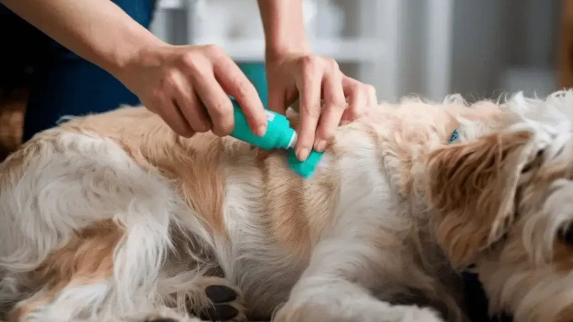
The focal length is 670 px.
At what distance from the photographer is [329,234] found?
124cm

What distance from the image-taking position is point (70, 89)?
1.97 metres

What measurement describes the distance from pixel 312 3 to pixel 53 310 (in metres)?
2.79

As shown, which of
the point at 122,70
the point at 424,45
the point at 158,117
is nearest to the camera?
the point at 122,70

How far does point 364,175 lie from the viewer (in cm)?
127

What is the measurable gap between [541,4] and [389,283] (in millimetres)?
2906

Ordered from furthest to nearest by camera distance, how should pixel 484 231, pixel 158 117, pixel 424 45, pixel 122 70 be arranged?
1. pixel 424 45
2. pixel 158 117
3. pixel 122 70
4. pixel 484 231

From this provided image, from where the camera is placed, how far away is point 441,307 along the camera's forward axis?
1.17 metres

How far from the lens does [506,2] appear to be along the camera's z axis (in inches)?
144

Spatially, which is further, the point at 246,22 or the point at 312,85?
the point at 246,22

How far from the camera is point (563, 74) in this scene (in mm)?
3148

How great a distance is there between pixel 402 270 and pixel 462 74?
9.12 feet

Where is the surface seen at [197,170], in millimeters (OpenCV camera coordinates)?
(-184, 19, 1389)

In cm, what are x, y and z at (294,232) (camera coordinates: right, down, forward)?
(1, 14, 133)

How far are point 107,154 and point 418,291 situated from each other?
0.68m

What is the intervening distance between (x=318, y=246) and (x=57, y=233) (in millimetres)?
514

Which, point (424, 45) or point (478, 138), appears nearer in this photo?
point (478, 138)

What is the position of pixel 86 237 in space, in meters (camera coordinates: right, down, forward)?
(-0.39, 0.15, 1.31)

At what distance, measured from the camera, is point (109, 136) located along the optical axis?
56.7 inches

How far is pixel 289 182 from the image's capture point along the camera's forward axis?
134 centimetres

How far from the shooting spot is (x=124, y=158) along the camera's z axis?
1.39m

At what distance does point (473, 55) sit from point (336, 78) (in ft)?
8.50

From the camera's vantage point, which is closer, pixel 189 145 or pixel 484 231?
pixel 484 231
